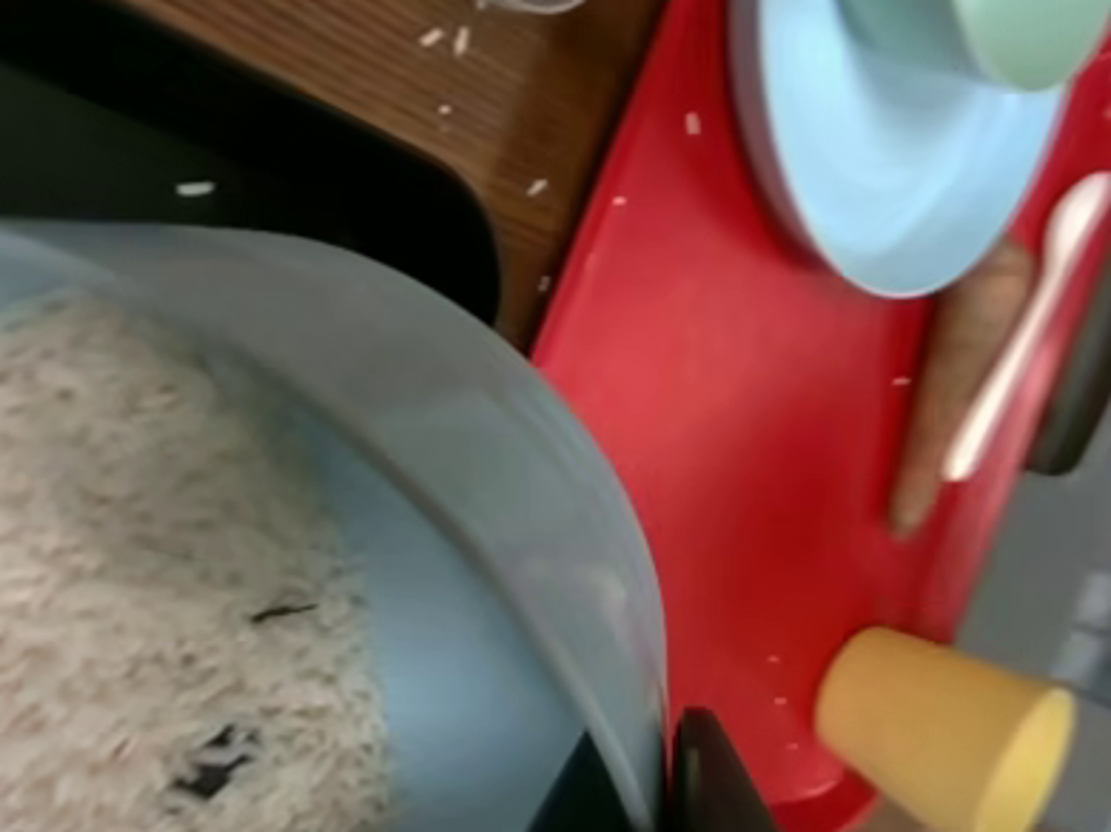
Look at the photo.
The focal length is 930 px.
Q1. Estimate how far from the lens the pale green bowl near <998, 12> is. I need it in inches.
A1. 12 inches.

Q2. Straight-line distance, the cup near <941, 725> to the red tray near <722, 357>? I need it in inches.
A2. 7 inches.

Q3. So how long's the cup near <941, 725>? I need it in inches.
A3. 4 inches.

Q4. In this image, is the cup near <941, 725> narrower than 5 inches? Reply YES or NO.
A4. YES.

